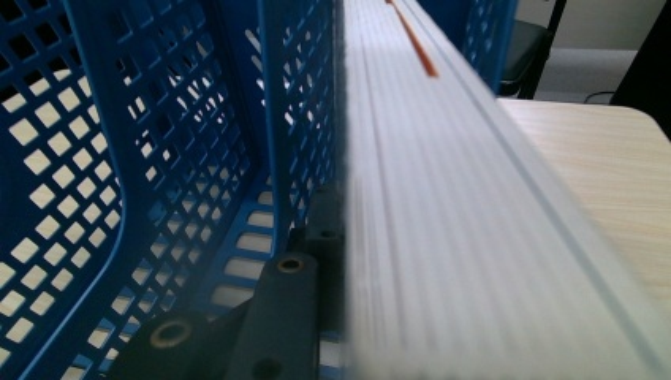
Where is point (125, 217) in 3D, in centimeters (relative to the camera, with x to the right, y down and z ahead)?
(-10.7, 1.4, 17.5)

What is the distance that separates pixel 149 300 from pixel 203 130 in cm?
11.3

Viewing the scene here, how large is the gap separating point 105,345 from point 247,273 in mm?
103

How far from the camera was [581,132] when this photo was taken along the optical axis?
0.350 metres

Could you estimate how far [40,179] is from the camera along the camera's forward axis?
0.212 m

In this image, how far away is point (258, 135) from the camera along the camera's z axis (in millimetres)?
309

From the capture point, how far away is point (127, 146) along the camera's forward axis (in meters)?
0.171

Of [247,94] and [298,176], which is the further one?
[247,94]

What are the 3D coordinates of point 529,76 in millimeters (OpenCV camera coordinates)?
(538, -314, 939)

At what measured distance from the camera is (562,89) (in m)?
1.326

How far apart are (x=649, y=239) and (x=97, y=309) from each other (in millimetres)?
368

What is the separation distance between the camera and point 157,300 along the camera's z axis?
8.15 inches

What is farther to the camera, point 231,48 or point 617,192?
point 617,192

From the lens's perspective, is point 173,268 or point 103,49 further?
point 173,268

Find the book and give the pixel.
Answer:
[442, 214]

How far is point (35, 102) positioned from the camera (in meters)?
0.204

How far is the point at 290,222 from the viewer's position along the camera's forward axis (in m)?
0.177

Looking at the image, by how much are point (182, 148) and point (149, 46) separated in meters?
0.060
